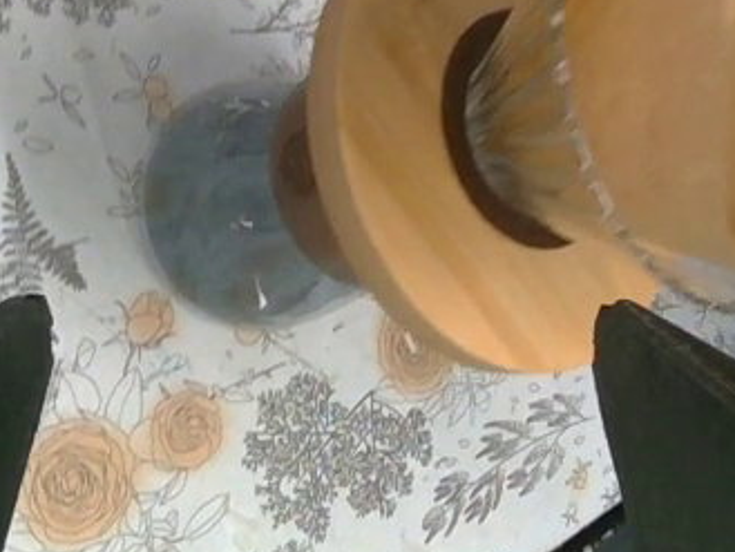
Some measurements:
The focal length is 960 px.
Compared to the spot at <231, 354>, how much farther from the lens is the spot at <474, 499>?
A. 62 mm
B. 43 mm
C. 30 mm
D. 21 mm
A.
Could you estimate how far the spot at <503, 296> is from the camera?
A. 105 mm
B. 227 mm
B.
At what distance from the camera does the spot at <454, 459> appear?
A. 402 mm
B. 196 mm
A.
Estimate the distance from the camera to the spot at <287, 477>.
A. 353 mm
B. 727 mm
A.
